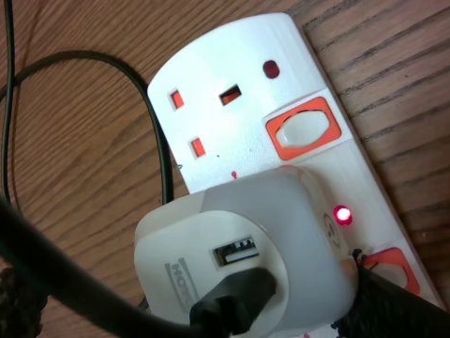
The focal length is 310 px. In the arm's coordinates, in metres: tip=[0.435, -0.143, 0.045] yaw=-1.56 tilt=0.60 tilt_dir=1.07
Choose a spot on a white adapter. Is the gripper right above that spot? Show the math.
White adapter: pixel (236, 245)
Where the gripper would land: (194, 279)
Gap right in the picture ≈ 0.015 m
Gap up in the picture ≈ 0.016 m
Picture right, in the arm's axes = (cos(yaw), sin(yaw)) = (cos(-1.56), sin(-1.56)) = (0.011, -1.000)
Picture up, in the arm's axes = (-sin(yaw), cos(yaw)) = (1.000, 0.011)
Move = gap right × picture right + gap up × picture up = 0.015 × (0.011, -1.000) + 0.016 × (1.000, 0.011) = (0.016, -0.015) m
Goal = tip + move = (0.435, -0.143) + (0.016, -0.015) = (0.451, -0.158) m
Length of the move = √(0.016² + (-0.015)²) = 0.022 m
Lined up (within 0.02 m)? 0.022 ≥ 0.02, so no
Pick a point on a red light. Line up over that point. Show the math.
Red light: pixel (343, 215)
Where the gripper would land: (194, 279)
Gap right in the picture ≈ 0.038 m
Gap up in the picture ≈ 0.019 m
Picture right, in the arm's axes = (cos(yaw), sin(yaw)) = (cos(-1.56), sin(-1.56)) = (0.011, -1.000)
Picture up, in the arm's axes = (-sin(yaw), cos(yaw)) = (1.000, 0.011)
Move = gap right × picture right + gap up × picture up = 0.038 × (0.011, -1.000) + 0.019 × (1.000, 0.011) = (0.019, -0.038) m
Goal = tip + move = (0.435, -0.143) + (0.019, -0.038) = (0.454, -0.181) m
Length of the move = √(0.019² + (-0.038)²) = 0.042 m
Already lined up (within 0.02 m)? 0.042 ≥ 0.02, so no
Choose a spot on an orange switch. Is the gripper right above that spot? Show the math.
Orange switch: pixel (301, 131)
Where the gripper would land: (194, 279)
Gap right in the picture ≈ 0.023 m
Gap up in the picture ≈ 0.046 m
Picture right, in the arm's axes = (cos(yaw), sin(yaw)) = (cos(-1.56), sin(-1.56)) = (0.011, -1.000)
Picture up, in the arm's axes = (-sin(yaw), cos(yaw)) = (1.000, 0.011)
Move = gap right × picture right + gap up × picture up = 0.023 × (0.011, -1.000) + 0.046 × (1.000, 0.011) = (0.046, -0.022) m
Goal = tip + move = (0.435, -0.143) + (0.046, -0.022) = (0.481, -0.165) m
Length of the move = √(0.046² + (-0.022)²) = 0.051 m
Lined up (within 0.02 m)? 0.051 ≥ 0.02, so no
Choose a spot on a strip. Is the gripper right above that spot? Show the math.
Strip: pixel (274, 103)
Where the gripper would land: (194, 279)
Gap right in the picture ≈ 0.014 m
Gap up in the picture ≈ 0.055 m
Picture right, in the arm's axes = (cos(yaw), sin(yaw)) = (cos(-1.56), sin(-1.56)) = (0.011, -1.000)
Picture up, in the arm's axes = (-sin(yaw), cos(yaw)) = (1.000, 0.011)
Move = gap right × picture right + gap up × picture up = 0.014 × (0.011, -1.000) + 0.055 × (1.000, 0.011) = (0.055, -0.013) m
Goal = tip + move = (0.435, -0.143) + (0.055, -0.013) = (0.490, -0.156) m
Length of the move = √(0.055² + (-0.013)²) = 0.057 m
Lined up (within 0.02 m)? 0.057 ≥ 0.02, so no
